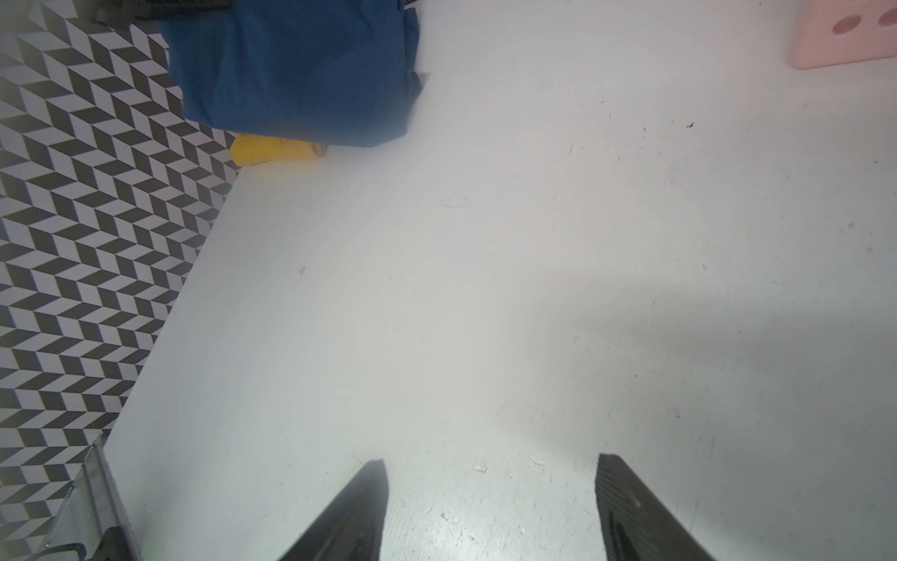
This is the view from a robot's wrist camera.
How far left or right should I steer the arm to line up with the blue cloth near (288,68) in cm? Tell me briefly.
=> That's 16.1 cm to the left.
Forward gap along the gripper's axis between gripper tips and the blue cloth in cm? Tell me briefly.
=> Around 27.2 cm to go.
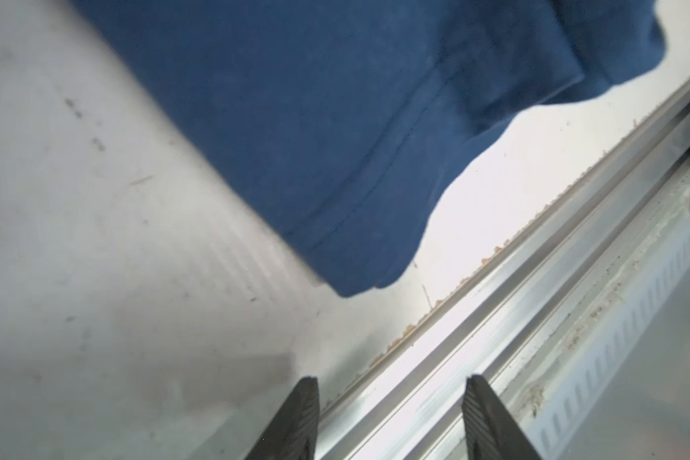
How far left or right should I steer the arm to line up with the navy blue t-shirt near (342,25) in cm? Tell me briefly.
=> That's 0.6 cm to the left.
Forward gap along the gripper's axis between gripper tips and the navy blue t-shirt in cm? Tell me briefly.
=> Around 2.2 cm to go.
